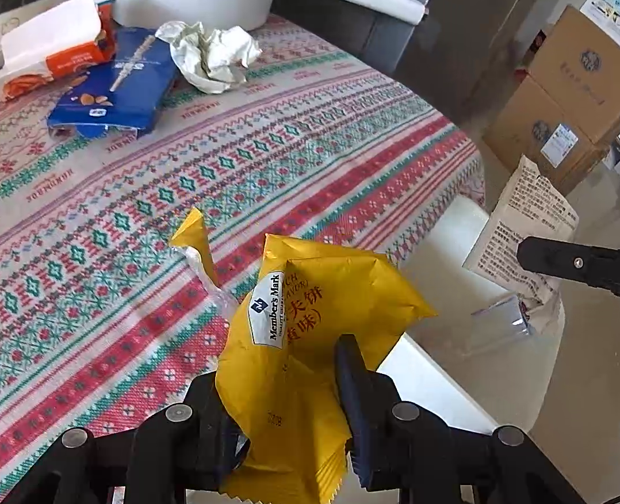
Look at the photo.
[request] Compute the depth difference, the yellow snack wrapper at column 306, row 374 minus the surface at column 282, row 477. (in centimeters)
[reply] 2.4 cm
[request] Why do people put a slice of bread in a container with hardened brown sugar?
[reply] The sugar takes up moisture from the bread and softens again.
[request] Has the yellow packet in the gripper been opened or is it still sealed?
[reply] Torn open
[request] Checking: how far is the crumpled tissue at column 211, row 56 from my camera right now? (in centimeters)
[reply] 26.3 cm
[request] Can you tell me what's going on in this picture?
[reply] A black gripper holds a torn yellow Member's Mark wrapper beside a table with a patterned cloth and some other packaging on it, while another dark gripper arm is by a printed sheet on the right.
